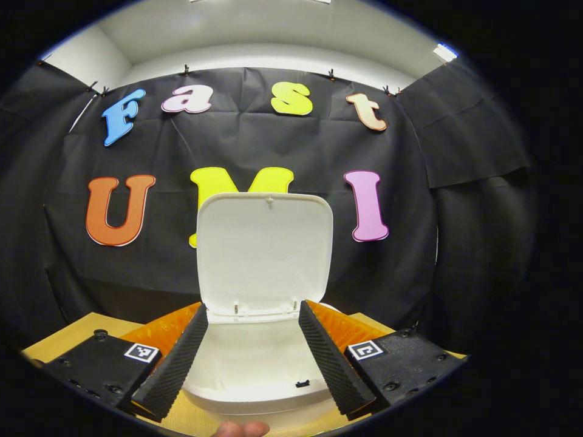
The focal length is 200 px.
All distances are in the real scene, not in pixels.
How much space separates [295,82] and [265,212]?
2.956ft

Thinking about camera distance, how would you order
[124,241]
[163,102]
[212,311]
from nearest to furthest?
1. [212,311]
2. [124,241]
3. [163,102]

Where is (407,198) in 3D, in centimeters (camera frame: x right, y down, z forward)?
(49.5, -9.6, 71.3)

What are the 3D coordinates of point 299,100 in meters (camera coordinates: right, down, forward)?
(0.063, -0.599, 0.724)

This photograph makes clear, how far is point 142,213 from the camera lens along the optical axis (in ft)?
1.633

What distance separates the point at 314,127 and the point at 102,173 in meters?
0.874

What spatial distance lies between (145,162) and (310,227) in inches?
25.14

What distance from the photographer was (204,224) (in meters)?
0.217

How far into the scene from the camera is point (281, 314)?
254 millimetres

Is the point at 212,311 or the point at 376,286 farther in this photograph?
the point at 376,286

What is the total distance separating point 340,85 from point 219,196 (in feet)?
3.540

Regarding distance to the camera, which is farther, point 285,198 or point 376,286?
point 376,286

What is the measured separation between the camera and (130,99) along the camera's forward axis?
48.1 centimetres

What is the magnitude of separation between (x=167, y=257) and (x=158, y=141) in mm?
484

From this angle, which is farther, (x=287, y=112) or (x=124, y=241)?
(x=287, y=112)

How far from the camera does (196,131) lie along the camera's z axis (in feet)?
1.907

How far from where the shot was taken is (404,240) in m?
0.695

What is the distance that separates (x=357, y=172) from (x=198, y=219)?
0.628 m

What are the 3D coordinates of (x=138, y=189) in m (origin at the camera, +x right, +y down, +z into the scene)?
(-0.512, -0.117, 0.500)

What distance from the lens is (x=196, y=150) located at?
0.579 metres

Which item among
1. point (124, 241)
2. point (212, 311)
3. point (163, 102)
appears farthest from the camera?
point (163, 102)

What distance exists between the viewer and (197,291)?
1.670 ft

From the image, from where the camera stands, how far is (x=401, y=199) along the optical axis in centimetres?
72.4
